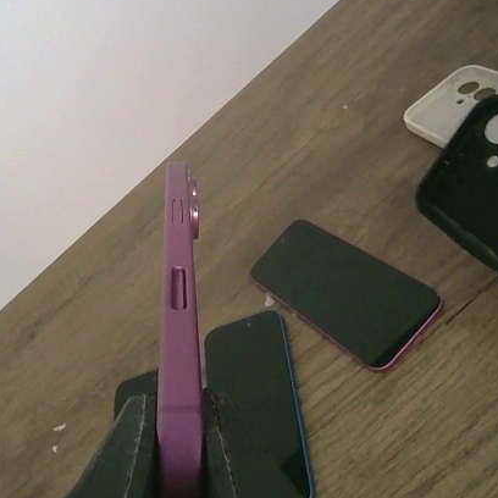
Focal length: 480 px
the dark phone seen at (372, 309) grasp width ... 0.069 m
